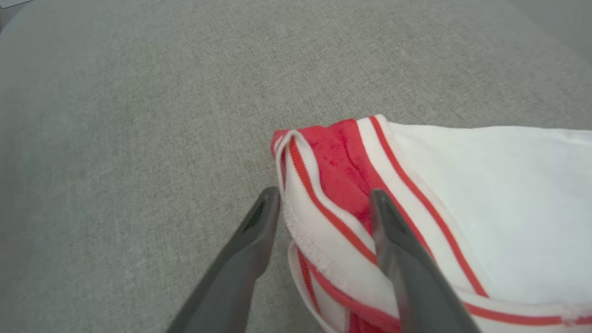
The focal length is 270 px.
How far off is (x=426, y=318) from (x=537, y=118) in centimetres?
15.4

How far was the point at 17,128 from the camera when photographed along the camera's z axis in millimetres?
213

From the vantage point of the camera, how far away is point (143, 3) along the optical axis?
0.844 feet

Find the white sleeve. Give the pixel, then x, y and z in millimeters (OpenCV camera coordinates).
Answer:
[512,204], at (105, 19, 122)

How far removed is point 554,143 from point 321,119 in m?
0.131

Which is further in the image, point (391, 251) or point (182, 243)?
point (182, 243)

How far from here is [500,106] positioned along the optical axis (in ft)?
0.499

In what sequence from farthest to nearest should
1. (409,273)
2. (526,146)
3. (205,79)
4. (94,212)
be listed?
(205,79), (94,212), (526,146), (409,273)

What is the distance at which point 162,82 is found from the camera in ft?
0.649

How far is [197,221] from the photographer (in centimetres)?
14.4

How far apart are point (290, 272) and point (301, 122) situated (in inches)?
3.32

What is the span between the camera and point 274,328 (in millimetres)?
114

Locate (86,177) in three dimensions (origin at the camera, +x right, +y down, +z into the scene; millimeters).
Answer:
(-129, 7, 172)

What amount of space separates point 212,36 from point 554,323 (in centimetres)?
26.0

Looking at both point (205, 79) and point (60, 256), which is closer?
point (60, 256)

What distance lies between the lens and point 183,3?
0.244 meters

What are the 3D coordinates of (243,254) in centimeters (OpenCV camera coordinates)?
(-1.5, 2.6, 7.9)

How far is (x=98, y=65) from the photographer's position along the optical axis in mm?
223
